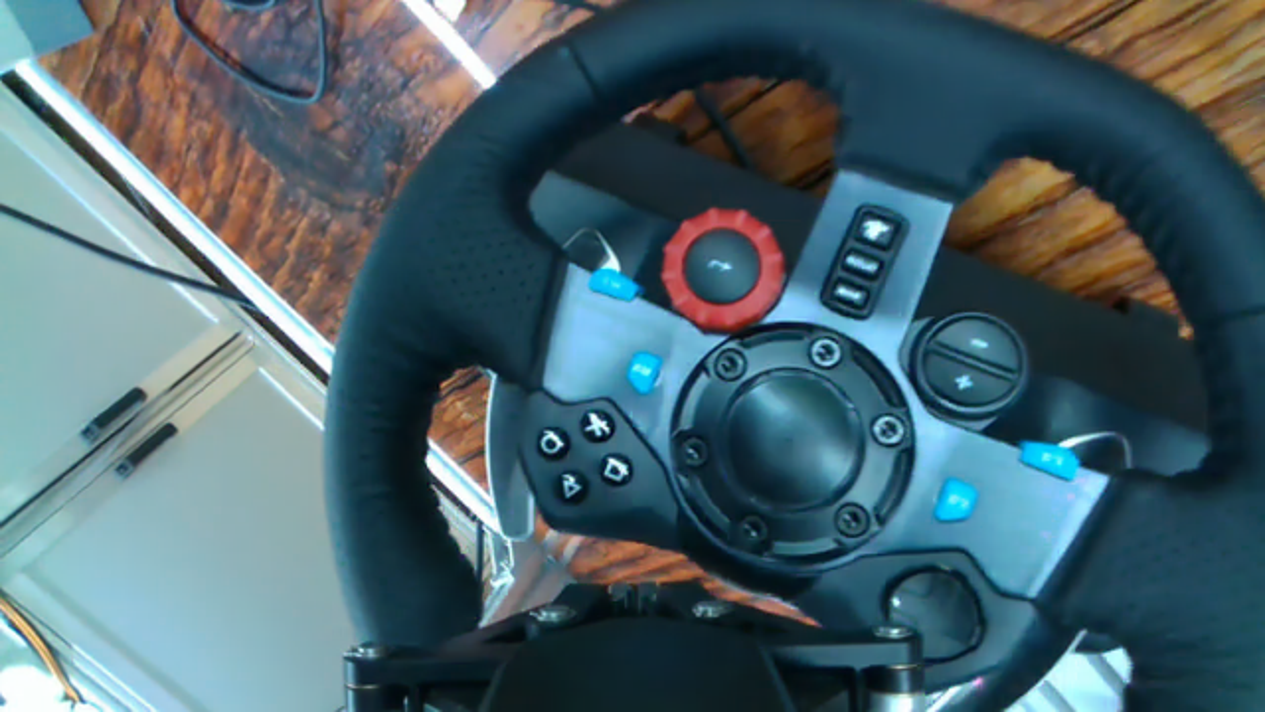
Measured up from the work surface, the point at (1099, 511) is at 0.156 meters.
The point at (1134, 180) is 0.101 meters above the work surface.
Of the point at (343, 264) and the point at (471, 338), the point at (343, 264) is lower.
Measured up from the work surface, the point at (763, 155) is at 0.000 meters.
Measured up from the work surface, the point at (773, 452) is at 0.168 meters.
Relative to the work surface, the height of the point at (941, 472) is 0.157 meters.
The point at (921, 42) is 0.094 meters above the work surface.
